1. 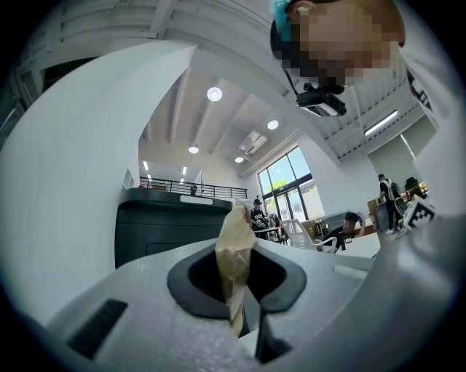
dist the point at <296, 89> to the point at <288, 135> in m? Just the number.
4.04
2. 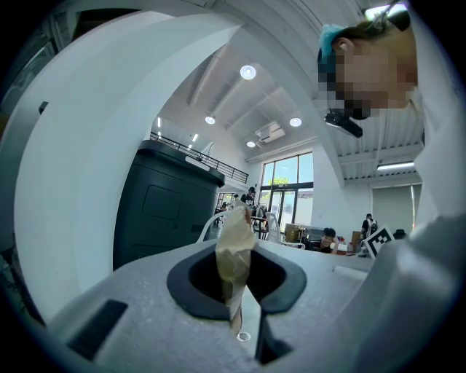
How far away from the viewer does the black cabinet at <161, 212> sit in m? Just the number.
0.41
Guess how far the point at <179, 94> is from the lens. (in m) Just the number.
4.21
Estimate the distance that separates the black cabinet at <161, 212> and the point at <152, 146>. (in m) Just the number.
0.27
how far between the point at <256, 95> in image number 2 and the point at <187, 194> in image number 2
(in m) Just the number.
5.33
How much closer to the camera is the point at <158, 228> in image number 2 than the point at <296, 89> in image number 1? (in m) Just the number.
0.78
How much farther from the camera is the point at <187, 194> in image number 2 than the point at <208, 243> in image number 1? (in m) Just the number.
0.41
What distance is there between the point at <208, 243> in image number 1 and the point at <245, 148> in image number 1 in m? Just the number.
5.78
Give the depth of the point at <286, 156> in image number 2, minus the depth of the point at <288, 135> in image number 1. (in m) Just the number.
0.85
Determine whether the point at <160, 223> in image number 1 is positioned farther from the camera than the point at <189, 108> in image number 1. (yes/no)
no
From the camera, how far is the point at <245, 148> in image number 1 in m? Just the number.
5.50
